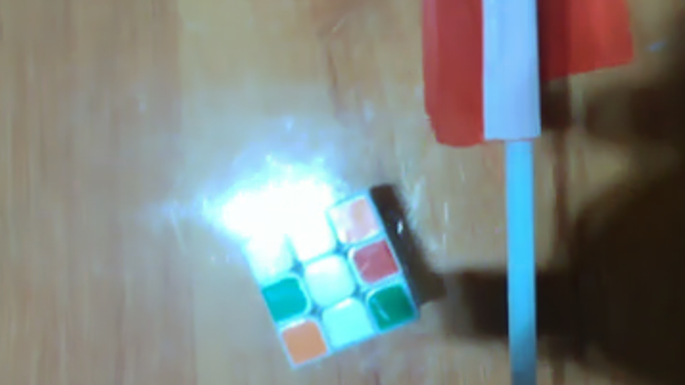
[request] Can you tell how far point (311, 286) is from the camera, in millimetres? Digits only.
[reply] 335
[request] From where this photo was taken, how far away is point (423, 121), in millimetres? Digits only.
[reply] 388
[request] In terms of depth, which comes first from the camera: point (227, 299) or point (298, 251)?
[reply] point (298, 251)
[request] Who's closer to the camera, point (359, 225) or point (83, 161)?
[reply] point (359, 225)
